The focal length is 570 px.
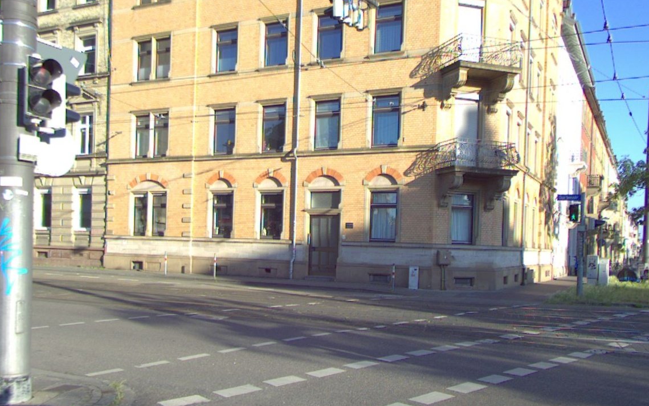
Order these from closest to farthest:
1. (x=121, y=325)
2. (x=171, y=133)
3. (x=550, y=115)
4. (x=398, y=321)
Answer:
(x=121, y=325), (x=398, y=321), (x=171, y=133), (x=550, y=115)

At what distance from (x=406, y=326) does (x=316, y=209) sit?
11774 mm

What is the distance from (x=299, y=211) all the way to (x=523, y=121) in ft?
35.9

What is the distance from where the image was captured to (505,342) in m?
9.74

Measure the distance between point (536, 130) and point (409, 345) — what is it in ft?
75.4

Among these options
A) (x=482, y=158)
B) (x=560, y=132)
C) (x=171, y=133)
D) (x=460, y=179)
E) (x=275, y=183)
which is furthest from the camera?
(x=560, y=132)

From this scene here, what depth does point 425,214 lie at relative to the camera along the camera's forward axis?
21.5m

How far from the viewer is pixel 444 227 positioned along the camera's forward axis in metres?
21.5

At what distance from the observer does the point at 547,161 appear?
31.8 meters

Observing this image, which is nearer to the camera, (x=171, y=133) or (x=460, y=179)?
(x=460, y=179)

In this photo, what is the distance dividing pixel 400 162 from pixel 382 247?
10.2ft

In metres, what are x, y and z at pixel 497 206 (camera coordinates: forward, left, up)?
(22.34, -6.41, -0.19)

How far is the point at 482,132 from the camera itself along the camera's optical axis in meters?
22.4

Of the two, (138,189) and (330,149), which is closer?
(330,149)

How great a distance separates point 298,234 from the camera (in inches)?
904

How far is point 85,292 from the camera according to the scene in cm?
1571

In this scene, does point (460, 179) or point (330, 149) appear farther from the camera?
point (330, 149)

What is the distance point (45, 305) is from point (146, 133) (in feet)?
49.6

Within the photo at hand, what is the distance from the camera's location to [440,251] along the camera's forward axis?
2135 centimetres

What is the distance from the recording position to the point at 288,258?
75.7 ft

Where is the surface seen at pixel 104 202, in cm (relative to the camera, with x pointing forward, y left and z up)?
(2626, 1057, 5)

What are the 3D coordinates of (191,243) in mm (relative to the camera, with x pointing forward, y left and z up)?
(24500, 5881, -1718)

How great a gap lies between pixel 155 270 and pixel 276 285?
21.9ft
